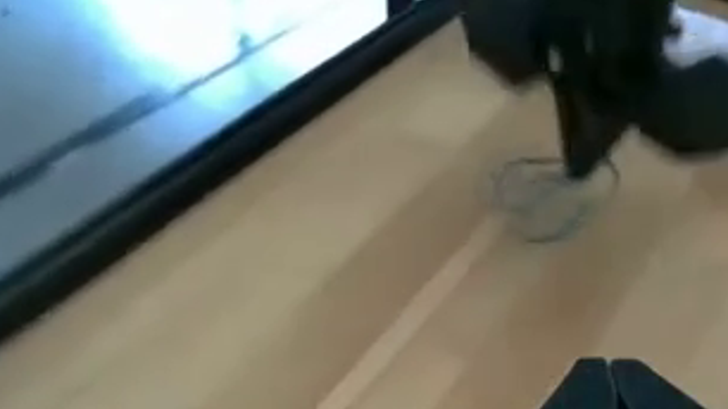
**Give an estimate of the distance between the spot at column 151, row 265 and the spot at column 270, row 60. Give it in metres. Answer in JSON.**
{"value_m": 2.061}

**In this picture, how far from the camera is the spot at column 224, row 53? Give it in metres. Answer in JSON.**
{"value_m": 2.466}

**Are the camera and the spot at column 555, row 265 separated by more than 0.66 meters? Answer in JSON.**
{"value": false}

